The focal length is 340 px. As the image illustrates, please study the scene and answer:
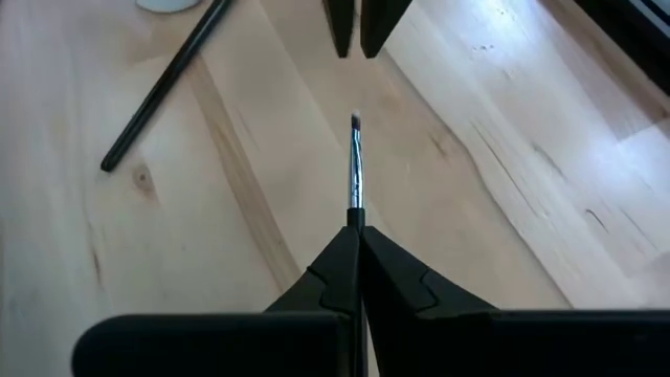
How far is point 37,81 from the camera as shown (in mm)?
175

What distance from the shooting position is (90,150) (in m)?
0.16

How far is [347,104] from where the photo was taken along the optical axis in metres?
0.18

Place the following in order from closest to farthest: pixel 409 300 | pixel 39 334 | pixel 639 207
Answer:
pixel 409 300
pixel 39 334
pixel 639 207

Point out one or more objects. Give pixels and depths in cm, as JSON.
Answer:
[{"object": "brush", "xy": [355, 172], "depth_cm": 12.0}]

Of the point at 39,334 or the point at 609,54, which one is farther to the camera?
the point at 609,54

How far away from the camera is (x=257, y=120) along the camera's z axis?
17.3 cm

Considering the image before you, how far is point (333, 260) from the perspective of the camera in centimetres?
8.0

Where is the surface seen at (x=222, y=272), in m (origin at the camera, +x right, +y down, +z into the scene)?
(-0.047, 0.037, 0.144)

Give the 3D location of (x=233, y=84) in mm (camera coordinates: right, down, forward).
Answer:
(-53, -54, 180)

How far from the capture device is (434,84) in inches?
7.35

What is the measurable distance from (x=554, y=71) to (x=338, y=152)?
0.14m

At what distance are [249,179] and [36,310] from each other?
0.325 feet

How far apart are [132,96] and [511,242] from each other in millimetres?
199

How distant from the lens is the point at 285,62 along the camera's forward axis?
0.614 feet

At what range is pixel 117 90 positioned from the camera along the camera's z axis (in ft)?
0.57

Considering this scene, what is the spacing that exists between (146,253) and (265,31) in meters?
0.13

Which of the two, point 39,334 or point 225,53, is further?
point 225,53
